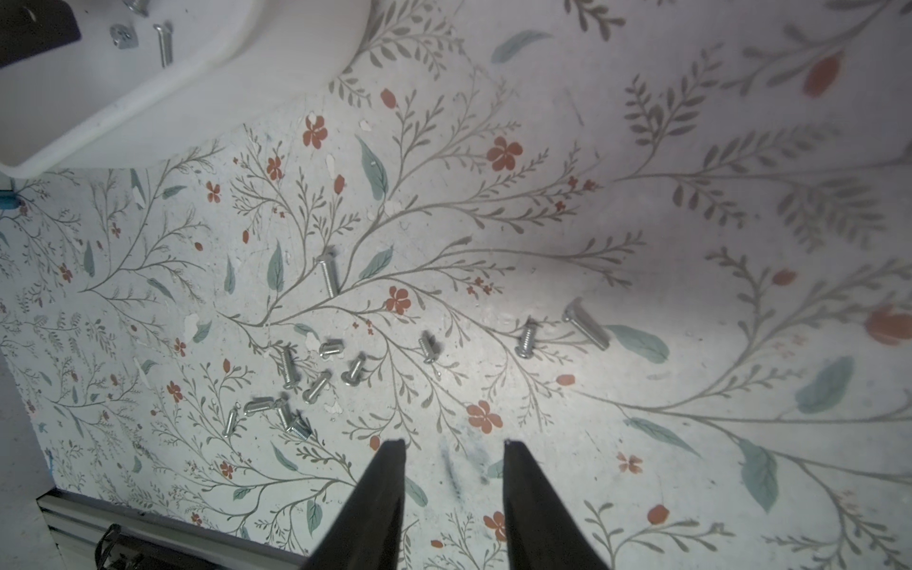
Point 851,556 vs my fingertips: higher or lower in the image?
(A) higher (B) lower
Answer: B
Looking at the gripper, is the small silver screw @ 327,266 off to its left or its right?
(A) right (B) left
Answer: B
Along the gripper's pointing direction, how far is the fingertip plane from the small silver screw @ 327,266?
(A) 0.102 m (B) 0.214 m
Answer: A
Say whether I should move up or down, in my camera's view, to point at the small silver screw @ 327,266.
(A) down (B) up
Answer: B
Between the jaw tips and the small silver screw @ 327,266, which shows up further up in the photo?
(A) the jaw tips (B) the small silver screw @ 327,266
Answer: B
